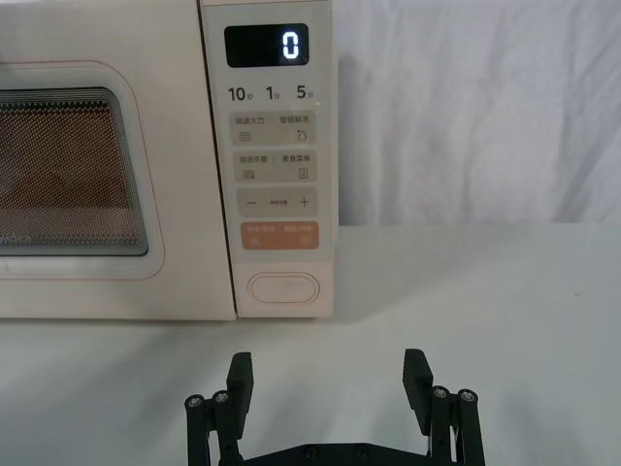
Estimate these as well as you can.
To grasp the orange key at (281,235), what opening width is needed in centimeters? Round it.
2
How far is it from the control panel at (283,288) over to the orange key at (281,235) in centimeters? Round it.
5
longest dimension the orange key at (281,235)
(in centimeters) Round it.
6
